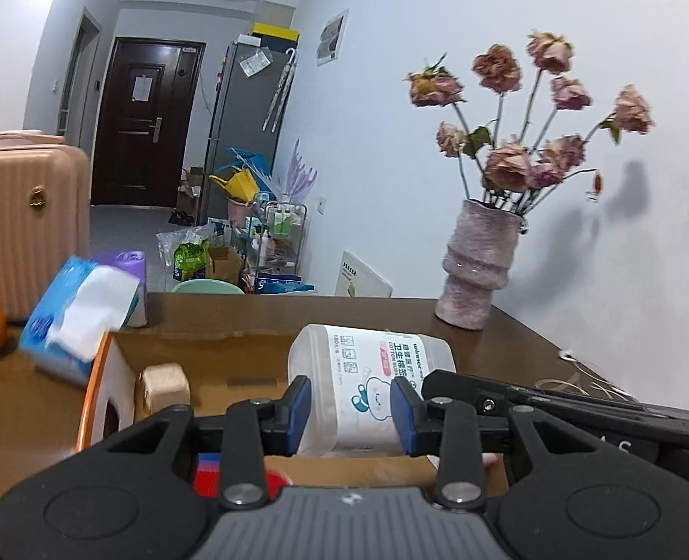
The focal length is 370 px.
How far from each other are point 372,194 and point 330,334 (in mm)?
1402

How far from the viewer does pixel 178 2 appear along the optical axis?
3.098 metres

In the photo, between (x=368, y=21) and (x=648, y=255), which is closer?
(x=648, y=255)

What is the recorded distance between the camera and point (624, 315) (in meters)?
0.571

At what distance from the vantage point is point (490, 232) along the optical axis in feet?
2.050

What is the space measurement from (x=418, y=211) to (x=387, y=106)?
52.1 centimetres

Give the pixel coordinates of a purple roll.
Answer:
[126, 262]

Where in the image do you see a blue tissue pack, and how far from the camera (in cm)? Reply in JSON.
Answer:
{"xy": [76, 319], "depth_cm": 31.7}

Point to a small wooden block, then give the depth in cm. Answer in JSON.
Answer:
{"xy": [166, 389], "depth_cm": 31.9}

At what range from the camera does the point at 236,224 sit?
102.62 inches

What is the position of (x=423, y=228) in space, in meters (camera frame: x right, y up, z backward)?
(0.261, 0.174, -1.218)

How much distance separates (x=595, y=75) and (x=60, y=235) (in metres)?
1.019

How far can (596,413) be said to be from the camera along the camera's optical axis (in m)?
0.151

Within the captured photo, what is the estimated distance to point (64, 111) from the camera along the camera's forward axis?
2.508 m

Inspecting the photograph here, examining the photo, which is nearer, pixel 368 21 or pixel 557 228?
pixel 557 228

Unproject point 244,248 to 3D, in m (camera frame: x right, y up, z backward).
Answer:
(-0.648, 0.207, -2.369)

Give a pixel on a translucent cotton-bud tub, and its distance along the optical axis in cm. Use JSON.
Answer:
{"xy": [371, 359], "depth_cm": 16.8}

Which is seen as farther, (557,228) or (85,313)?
(557,228)

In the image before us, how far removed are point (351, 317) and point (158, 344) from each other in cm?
36.0

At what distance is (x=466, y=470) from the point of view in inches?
2.54

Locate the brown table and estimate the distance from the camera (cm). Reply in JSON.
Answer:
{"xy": [530, 349], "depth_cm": 66.2}

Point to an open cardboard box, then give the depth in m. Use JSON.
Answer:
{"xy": [206, 354], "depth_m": 0.375}

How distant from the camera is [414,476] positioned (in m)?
0.298
